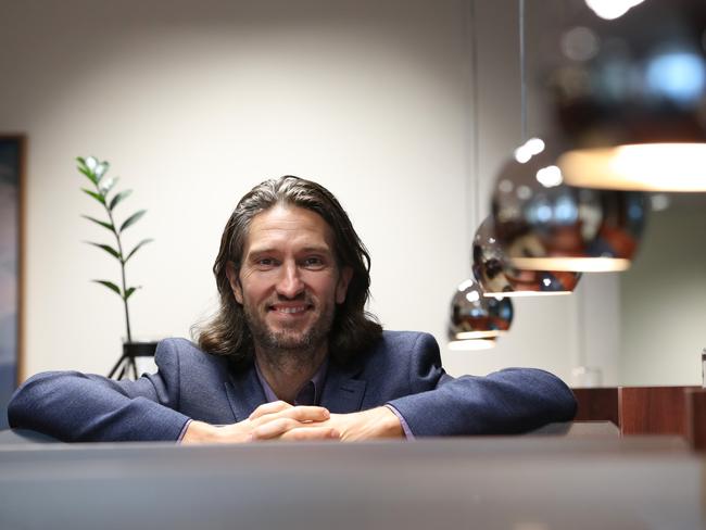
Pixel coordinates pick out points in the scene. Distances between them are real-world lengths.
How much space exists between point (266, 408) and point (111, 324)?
152 inches

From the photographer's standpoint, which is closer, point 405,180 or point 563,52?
point 563,52

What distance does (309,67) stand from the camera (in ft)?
21.1

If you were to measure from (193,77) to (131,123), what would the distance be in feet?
1.36

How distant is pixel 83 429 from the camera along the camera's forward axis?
258 cm

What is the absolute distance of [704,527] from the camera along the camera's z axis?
3.35 ft

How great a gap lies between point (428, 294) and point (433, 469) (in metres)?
5.20

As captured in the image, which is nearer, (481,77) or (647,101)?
(647,101)

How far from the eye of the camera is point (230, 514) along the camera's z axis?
1.12 metres

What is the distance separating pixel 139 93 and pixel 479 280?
375cm

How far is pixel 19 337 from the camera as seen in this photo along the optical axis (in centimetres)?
635

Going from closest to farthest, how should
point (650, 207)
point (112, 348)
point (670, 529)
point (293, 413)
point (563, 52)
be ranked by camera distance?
1. point (670, 529)
2. point (563, 52)
3. point (650, 207)
4. point (293, 413)
5. point (112, 348)

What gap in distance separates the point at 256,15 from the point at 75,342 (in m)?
2.02

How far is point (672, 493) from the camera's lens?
1050 millimetres

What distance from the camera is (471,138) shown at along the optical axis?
6.39 meters

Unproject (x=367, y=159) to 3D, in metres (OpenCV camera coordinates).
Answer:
(0.08, -0.57, 6.38)

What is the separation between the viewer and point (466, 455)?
1122mm

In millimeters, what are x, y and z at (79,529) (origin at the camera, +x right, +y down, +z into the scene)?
(-265, 256, 1150)

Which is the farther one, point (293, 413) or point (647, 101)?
point (293, 413)

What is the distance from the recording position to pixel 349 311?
327 cm

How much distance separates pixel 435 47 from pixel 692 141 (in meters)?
5.33

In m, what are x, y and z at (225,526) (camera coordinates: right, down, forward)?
(-0.12, 0.25, 1.12)

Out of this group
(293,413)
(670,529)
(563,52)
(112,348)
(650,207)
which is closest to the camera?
(670,529)
